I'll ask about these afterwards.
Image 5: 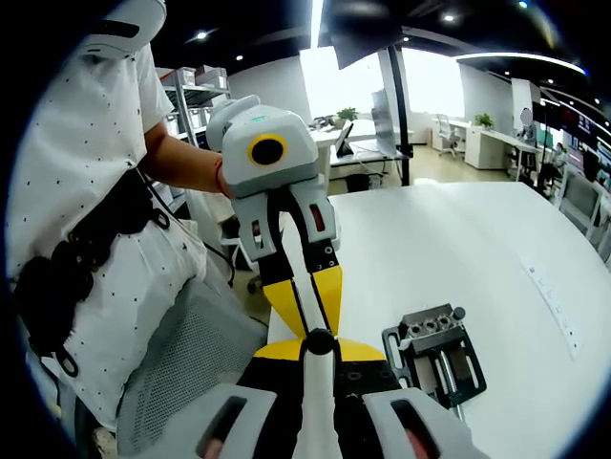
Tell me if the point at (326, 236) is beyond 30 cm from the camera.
no
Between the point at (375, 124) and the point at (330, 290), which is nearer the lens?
the point at (330, 290)
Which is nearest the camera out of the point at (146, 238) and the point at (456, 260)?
the point at (146, 238)
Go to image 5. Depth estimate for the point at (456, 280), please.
32.0 cm
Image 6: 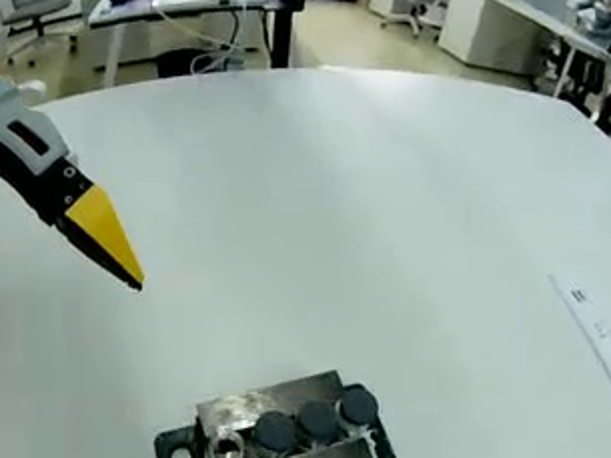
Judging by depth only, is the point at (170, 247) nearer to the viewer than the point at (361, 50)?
yes
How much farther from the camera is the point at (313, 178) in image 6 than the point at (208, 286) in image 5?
14.2 cm
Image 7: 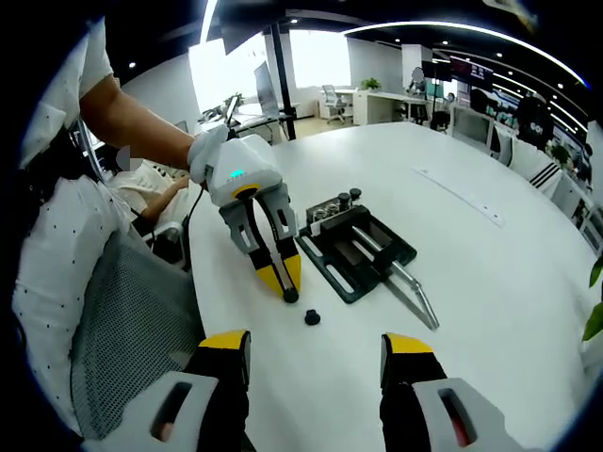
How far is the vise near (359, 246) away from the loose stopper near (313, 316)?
12.0 cm
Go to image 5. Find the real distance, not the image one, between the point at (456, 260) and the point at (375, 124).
73.0 cm
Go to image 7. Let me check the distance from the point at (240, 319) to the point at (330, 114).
451.6 cm
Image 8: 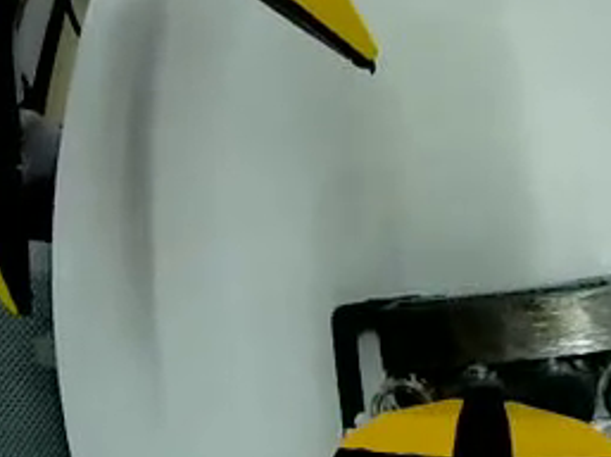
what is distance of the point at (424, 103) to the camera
20.6 cm
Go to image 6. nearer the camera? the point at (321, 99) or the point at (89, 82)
the point at (321, 99)
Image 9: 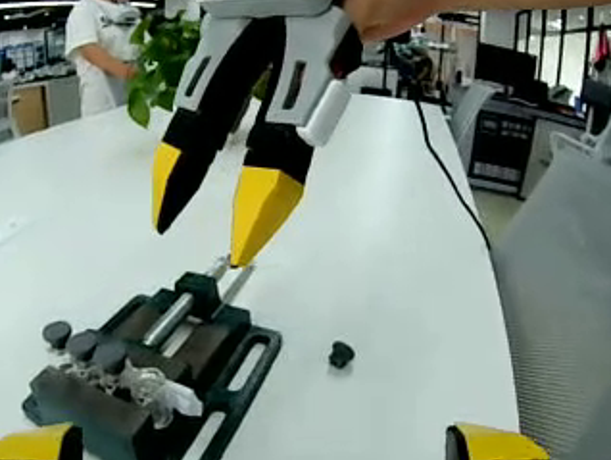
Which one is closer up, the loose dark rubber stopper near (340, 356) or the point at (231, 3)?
the point at (231, 3)
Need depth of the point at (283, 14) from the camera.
18.5 cm
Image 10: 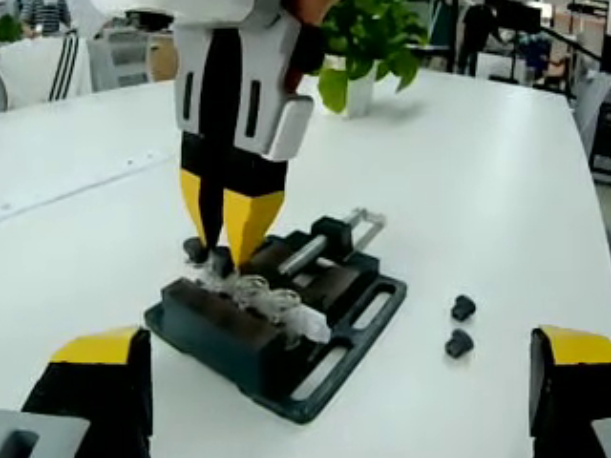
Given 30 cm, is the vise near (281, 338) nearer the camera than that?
yes
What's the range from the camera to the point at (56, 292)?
28.1 cm
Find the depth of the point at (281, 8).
16.1 cm
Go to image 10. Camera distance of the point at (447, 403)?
21.6 cm
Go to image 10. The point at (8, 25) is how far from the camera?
226.2 cm
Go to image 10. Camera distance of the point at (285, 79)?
17.4 cm
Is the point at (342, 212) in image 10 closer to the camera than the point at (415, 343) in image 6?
no
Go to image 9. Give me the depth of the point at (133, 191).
58.2 cm
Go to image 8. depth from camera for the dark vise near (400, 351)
15.3 cm
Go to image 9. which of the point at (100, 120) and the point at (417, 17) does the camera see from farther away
the point at (100, 120)
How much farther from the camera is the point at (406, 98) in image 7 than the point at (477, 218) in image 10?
221.8 cm
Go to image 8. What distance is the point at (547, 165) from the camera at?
18.3 cm
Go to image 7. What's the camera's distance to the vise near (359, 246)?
27.9 cm
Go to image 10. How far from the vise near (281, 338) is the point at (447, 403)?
10.7 cm
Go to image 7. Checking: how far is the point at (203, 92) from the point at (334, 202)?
448.0 cm
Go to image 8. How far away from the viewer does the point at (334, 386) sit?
20.7 cm
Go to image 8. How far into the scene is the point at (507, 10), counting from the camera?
19.6 cm
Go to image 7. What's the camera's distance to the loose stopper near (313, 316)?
22.0 cm
